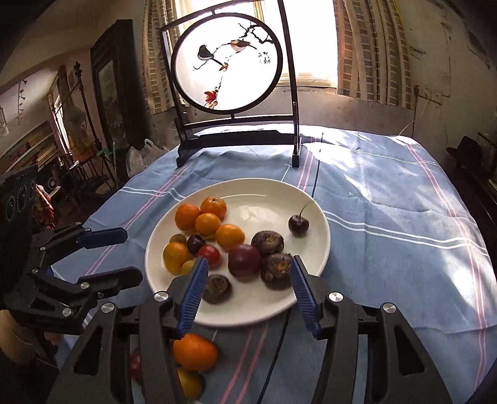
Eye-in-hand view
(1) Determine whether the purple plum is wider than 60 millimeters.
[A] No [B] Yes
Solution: A
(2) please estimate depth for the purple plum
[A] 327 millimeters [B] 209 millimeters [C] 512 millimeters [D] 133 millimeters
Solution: B
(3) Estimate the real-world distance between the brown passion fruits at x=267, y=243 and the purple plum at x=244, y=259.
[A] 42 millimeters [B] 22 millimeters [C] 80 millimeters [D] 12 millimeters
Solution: A
